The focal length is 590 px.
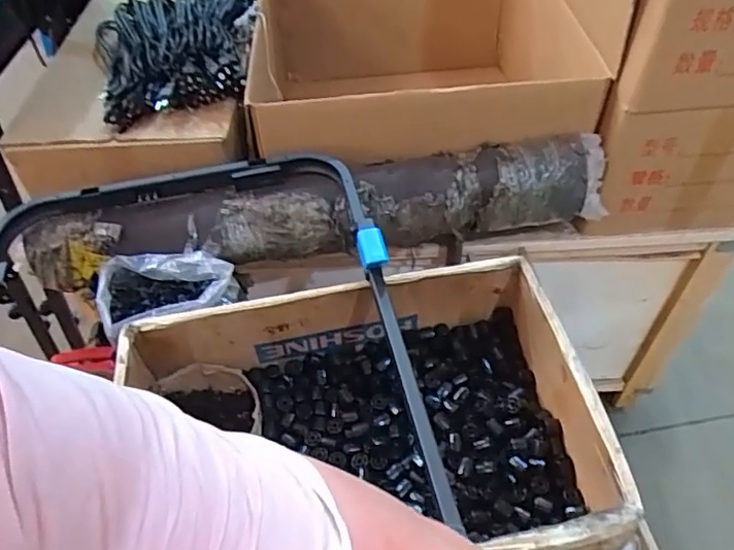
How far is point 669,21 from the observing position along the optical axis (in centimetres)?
74.2

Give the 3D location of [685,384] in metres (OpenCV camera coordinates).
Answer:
(0.845, 0.292, 1.567)

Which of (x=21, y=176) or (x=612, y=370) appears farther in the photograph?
(x=612, y=370)

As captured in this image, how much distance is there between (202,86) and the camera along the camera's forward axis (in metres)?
0.913

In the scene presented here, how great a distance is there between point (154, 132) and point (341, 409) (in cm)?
51.5

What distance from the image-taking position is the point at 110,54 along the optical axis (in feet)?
3.607

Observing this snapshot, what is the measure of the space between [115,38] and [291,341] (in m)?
0.726

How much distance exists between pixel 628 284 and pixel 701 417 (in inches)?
24.09

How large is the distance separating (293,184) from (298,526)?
63.9 centimetres

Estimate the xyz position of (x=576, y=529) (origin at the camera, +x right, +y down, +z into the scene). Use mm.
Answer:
(193, 235, 543)

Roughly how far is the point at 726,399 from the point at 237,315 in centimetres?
138.4

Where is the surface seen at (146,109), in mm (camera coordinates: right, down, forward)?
(-351, -264, 941)

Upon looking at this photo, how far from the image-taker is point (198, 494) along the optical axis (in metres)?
0.254

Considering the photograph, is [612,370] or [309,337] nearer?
[309,337]

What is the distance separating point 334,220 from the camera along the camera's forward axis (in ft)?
2.764

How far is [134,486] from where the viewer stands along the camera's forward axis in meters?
0.230

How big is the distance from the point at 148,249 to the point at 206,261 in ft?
0.311

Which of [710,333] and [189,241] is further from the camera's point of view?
[710,333]

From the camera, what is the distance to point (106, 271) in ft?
2.773

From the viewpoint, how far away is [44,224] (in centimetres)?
84.2

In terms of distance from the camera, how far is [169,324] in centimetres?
74.2

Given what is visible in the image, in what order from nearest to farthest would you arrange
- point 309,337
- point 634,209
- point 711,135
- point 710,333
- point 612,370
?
point 309,337 → point 711,135 → point 634,209 → point 612,370 → point 710,333

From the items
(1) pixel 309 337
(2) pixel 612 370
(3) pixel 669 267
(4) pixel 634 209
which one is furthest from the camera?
(2) pixel 612 370
